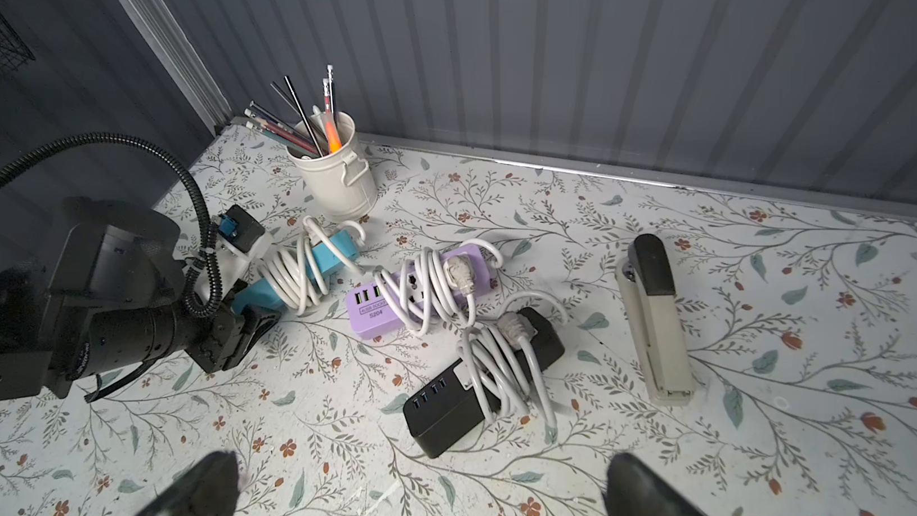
**Where the blue power strip near (258,296) is the reference, is the stapler near (645,277) right or left of it in the photo?**
right

**Would you say the stapler near (645,277) is wider than 0.1 metres?**
no

**For reaching the black power strip near (442,413), does the purple power strip near (375,319) go up or down in the picture?**
down

